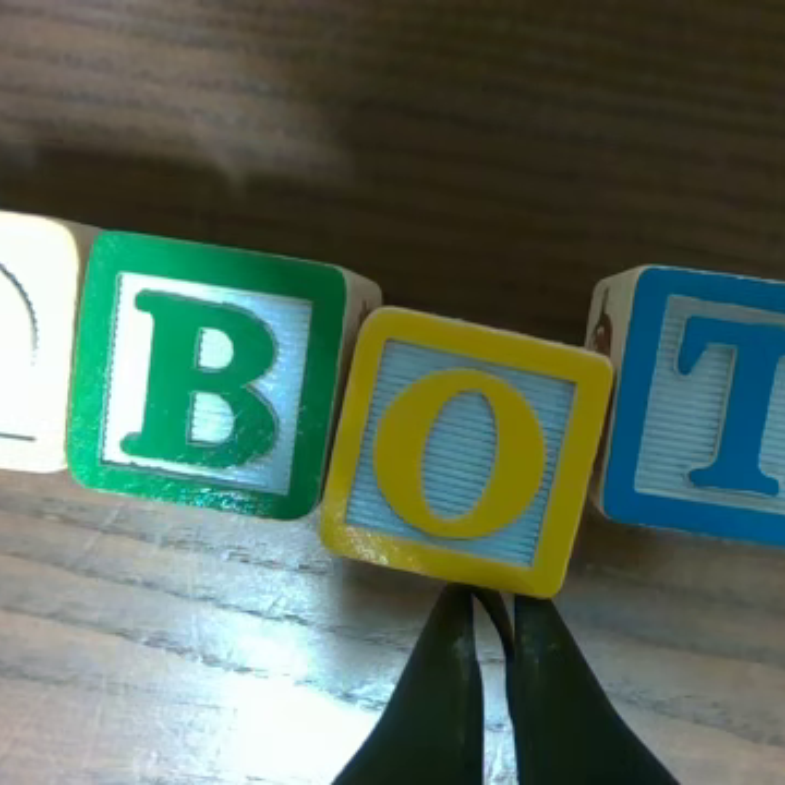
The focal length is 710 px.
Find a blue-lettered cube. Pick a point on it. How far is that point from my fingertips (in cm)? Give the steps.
Where the fingertips would meet: at (473, 649), depth ~ 9.5 cm
Blue-lettered cube: at (751, 356), depth ~ 8.0 cm
Forward = object depth - fingertip depth = 8.0 - 9.5 = -1.5 cm
Right of the fingertips ~ 3.2 cm
Down from the fingertips ~ -3.9 cm
Total distance = sqrt(forward**2 + right**2 + down**2) = sqrt((-1.5)**2 + 3.2**2 + (-3.9)**2) = 5.3 cm
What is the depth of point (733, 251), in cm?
10.9
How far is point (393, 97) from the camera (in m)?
0.107
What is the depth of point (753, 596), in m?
0.114
